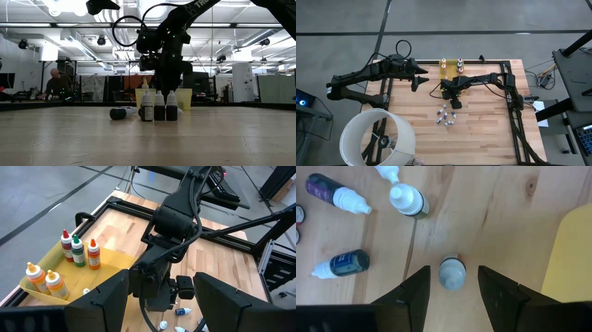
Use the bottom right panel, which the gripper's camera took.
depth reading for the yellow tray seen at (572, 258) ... 11.7 centimeters
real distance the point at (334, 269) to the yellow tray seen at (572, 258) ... 18.9 centimeters
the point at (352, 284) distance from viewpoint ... 13.6 centimeters
